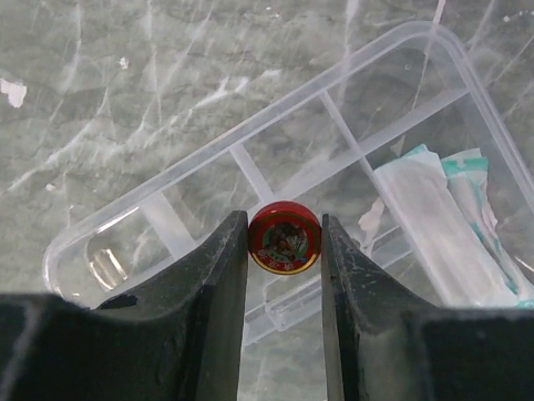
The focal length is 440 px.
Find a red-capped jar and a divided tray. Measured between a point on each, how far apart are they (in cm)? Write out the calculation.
Red-capped jar: at (285, 242), depth ≈ 14.8 cm
Divided tray: at (441, 37), depth ≈ 19.8 cm
Offset in the image plane ≈ 11.0 cm
Depth offset = 19.8 − 14.8 = 5.0 cm
Distance = √(offset in the image plane² + depth offset²) = √(11.0² + 5.0²) = 12.1 cm
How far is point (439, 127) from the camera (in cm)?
20.4
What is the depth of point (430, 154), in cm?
19.5
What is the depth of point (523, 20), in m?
0.197
